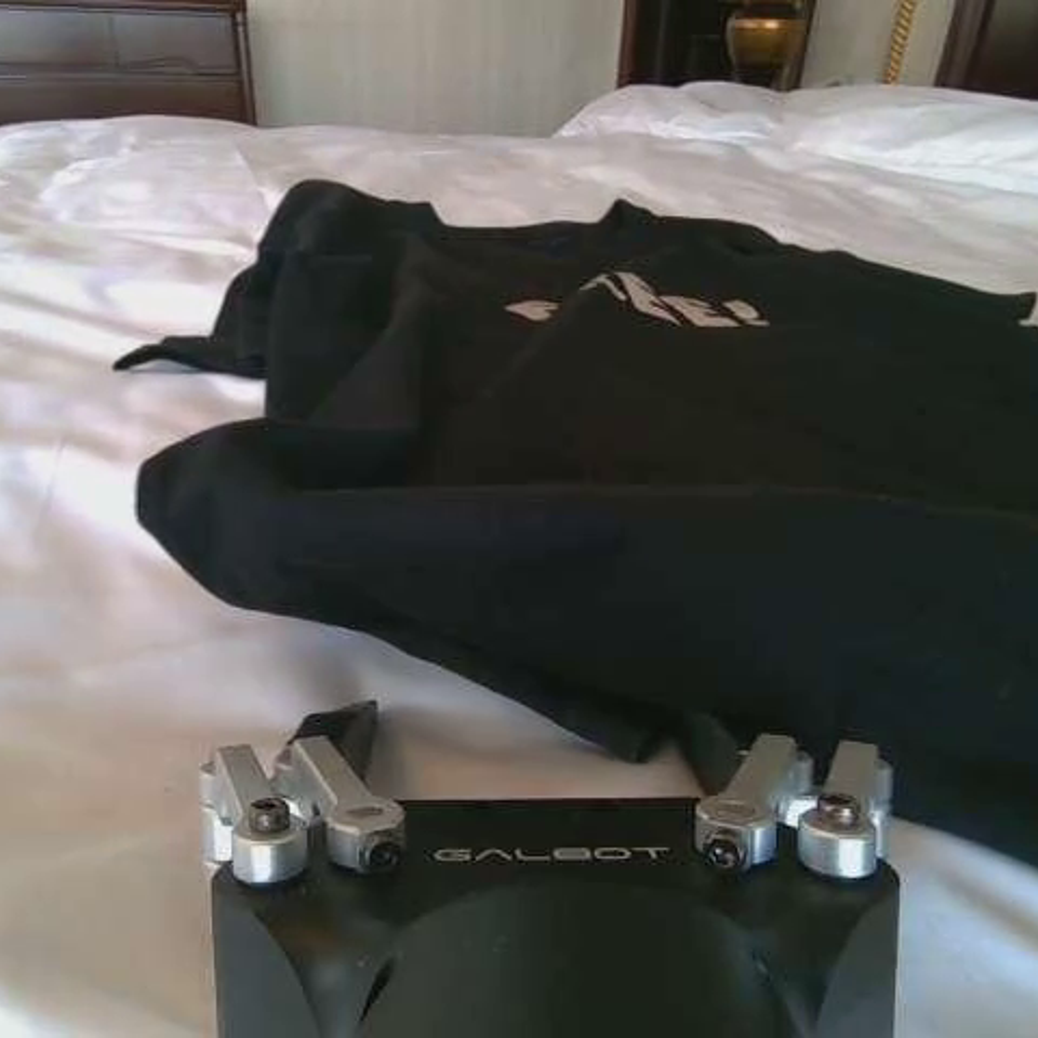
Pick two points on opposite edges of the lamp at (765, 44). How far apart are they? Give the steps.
Actual size: about 20.6 cm
Edges: (727, 44), (803, 44)
Apparent size = 803 - 727 = 76 px
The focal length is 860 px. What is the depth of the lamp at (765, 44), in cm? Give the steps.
Depth = focal length * actual size / apparent size = 860 * 20.6 / 76 = 233.1 cm
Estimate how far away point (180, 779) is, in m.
0.189
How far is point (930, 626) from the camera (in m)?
0.187
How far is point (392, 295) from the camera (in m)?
0.406
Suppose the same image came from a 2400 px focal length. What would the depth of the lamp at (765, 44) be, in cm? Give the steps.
Depth = focal length * actual size / apparent size = 2400 * 20.6 / 76 = 650.5 cm
